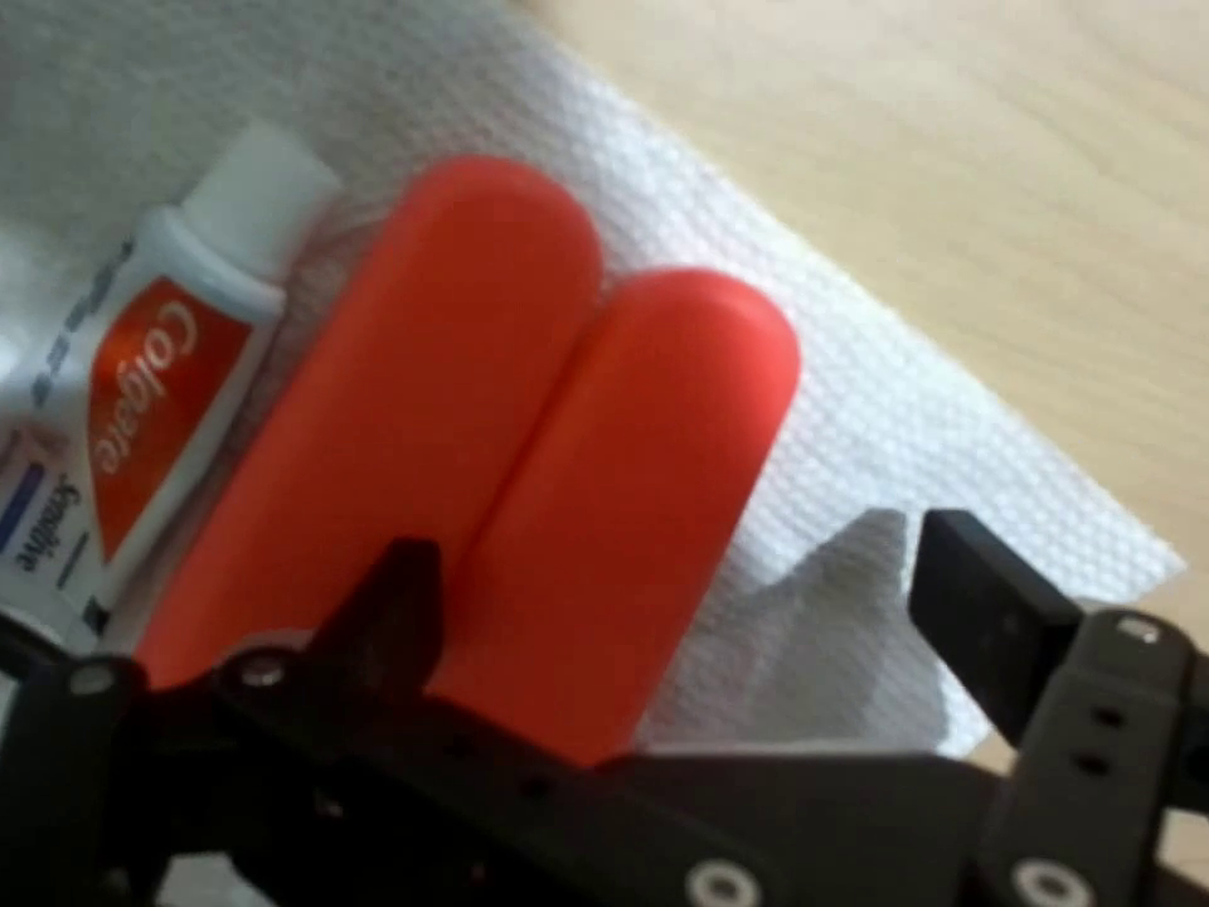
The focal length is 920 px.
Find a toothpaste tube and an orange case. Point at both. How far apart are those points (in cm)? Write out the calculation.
Toothpaste tube: pixel (127, 416), depth ~ 15.9 cm
Orange case: pixel (593, 504), depth ~ 15.3 cm
Offset in the image plane ~ 8.1 cm
Depth offset = 15.9 - 15.3 = 0.6 cm
Straight-line distance = sqrt(offset in the image plane**2 + depth offset**2) = sqrt(8.1**2 + 0.6**2) = 8.1 cm
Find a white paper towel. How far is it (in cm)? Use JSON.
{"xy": [859, 416], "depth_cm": 17.7}
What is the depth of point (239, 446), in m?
0.170
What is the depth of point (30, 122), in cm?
15.3
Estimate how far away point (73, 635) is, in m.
0.172
